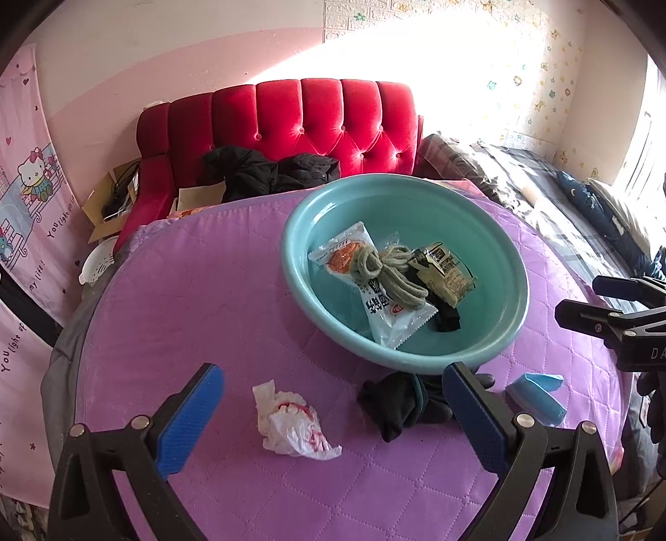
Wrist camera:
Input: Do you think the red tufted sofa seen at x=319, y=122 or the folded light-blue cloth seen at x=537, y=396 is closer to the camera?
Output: the folded light-blue cloth
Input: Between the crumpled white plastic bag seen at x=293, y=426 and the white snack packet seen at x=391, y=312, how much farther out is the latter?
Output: approximately 7.6 centimeters
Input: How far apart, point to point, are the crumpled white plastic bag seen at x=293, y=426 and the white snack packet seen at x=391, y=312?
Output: approximately 13.9 centimeters
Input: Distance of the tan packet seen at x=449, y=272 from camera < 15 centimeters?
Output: nope
